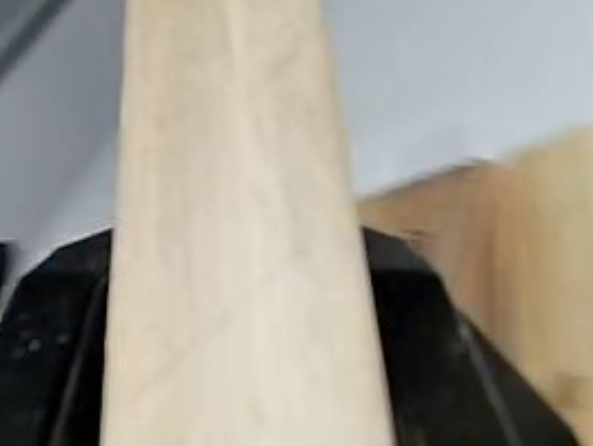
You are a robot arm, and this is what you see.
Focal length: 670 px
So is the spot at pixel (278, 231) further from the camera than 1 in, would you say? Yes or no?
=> Yes
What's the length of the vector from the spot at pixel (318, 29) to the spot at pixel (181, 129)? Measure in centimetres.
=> 2.0 cm
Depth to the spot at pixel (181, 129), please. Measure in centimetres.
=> 6.7 cm
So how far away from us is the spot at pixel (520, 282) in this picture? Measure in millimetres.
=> 238 mm
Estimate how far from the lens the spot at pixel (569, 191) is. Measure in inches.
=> 9.7 in
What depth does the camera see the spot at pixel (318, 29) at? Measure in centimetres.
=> 7.5 cm
